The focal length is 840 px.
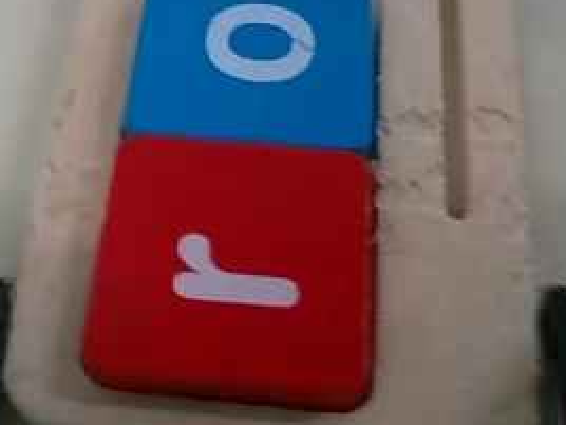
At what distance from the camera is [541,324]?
3.90 inches

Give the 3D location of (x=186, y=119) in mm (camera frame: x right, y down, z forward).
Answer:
(-11, -11, 98)

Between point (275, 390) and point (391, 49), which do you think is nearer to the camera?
point (275, 390)

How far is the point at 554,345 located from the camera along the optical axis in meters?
0.098

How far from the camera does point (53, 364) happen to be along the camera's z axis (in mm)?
88

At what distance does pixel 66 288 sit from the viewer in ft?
0.307

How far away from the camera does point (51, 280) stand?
94 mm

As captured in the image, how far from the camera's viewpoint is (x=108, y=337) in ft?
0.276

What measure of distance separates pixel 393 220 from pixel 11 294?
0.160 feet

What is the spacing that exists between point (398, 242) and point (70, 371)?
4.0cm

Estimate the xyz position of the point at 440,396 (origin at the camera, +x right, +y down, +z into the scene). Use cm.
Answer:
(1.7, 2.0, 8.9)

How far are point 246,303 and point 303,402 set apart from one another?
0.039ft

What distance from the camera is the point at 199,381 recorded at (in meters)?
0.083

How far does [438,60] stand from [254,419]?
0.181ft

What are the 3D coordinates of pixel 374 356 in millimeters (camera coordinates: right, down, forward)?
(10, 15, 89)

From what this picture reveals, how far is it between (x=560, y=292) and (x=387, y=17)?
0.044m

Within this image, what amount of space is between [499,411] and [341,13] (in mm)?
52

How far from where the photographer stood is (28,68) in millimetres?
122

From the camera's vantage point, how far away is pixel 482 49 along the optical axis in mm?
115
